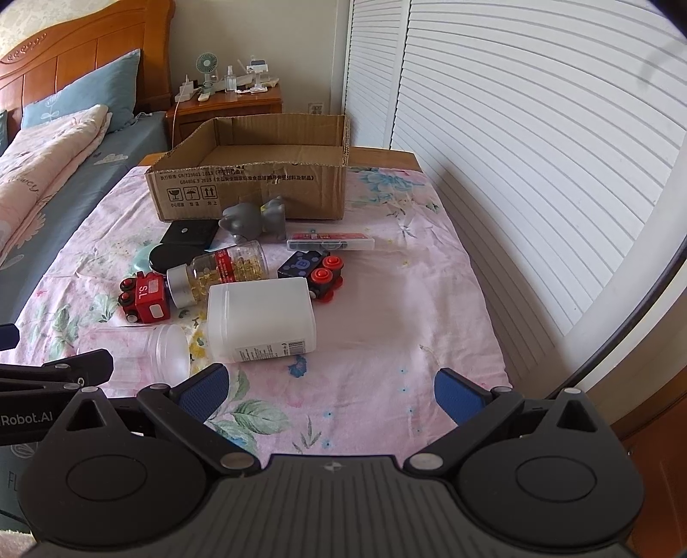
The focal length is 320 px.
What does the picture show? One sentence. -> A robot gripper faces a table with a floral cloth, holding an open cardboard box, plastic containers and small toys, with a bed to the left.
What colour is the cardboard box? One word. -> Brown
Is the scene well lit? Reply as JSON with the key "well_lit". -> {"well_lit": true}
Measure the straight-line distance from the open cardboard box at (x=248, y=189) to the surface at (x=395, y=244). -> ~183mm
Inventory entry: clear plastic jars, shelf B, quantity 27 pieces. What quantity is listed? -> The listed quantity is 27 pieces.
